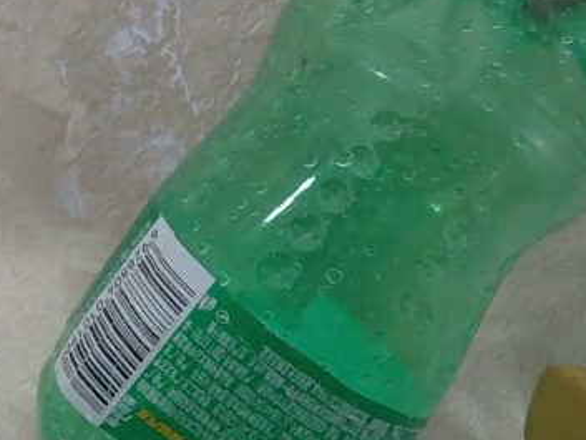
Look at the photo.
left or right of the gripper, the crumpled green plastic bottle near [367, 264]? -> right
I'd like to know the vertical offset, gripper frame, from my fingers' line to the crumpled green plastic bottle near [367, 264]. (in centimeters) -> up: 1.7 cm
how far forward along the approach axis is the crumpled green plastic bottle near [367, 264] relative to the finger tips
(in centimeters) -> approximately 0.9 cm
